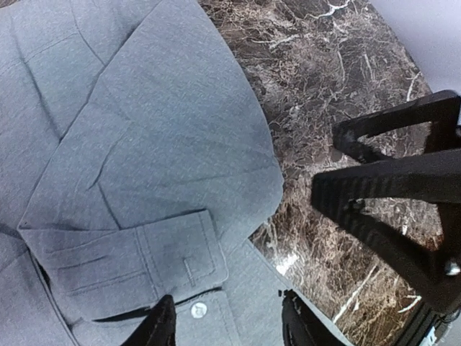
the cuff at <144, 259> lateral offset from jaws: Left 5 cm
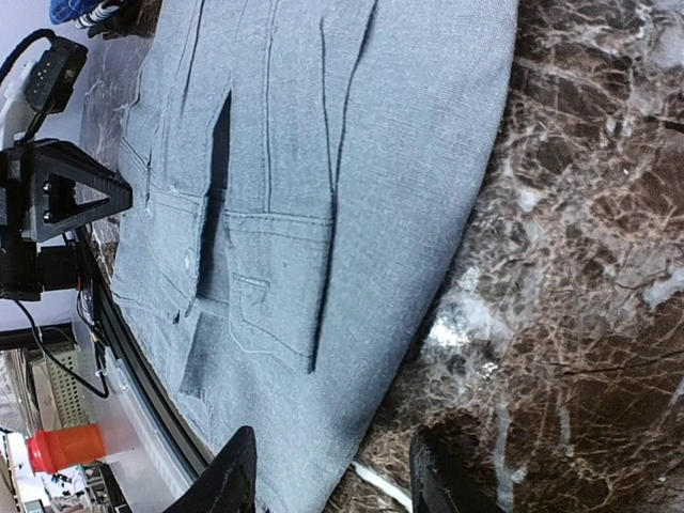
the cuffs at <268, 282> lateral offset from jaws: Left 2 cm
